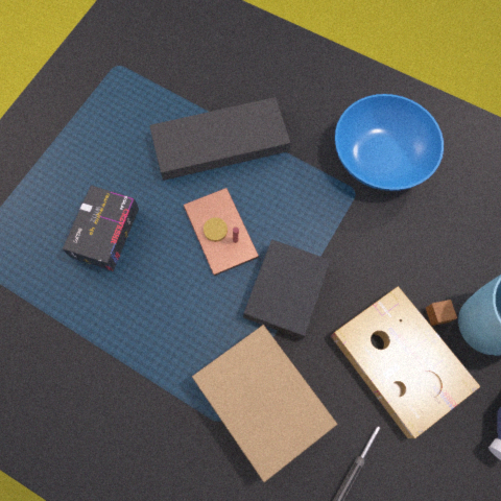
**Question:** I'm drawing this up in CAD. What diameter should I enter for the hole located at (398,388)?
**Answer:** 20 millimetres.

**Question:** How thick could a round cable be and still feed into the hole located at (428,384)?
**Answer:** 34 millimetres.

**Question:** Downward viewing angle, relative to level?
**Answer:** 71 deg.

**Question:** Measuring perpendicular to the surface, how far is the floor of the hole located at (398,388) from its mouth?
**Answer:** 14 millimetres.

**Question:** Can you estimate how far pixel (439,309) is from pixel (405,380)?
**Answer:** 109 millimetres.

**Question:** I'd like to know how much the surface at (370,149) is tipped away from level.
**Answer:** 0 deg.

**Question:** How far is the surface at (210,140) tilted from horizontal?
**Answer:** 0 deg.

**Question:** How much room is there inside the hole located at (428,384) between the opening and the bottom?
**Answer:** 4 millimetres.

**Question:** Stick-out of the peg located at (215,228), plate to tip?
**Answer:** 8 millimetres.

